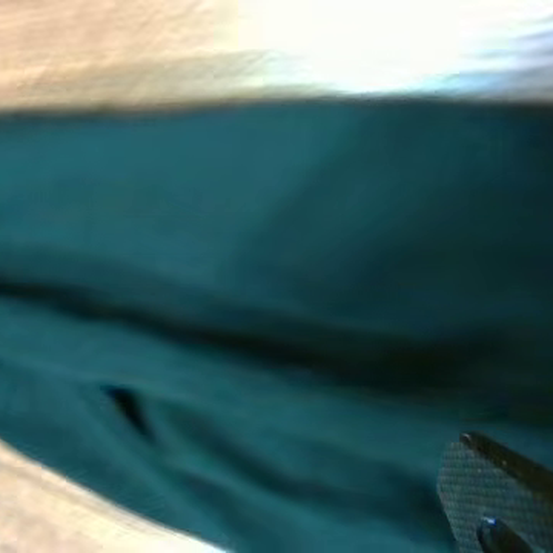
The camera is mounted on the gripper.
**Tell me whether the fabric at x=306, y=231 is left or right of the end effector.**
right

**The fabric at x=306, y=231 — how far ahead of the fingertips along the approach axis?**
3.7 inches

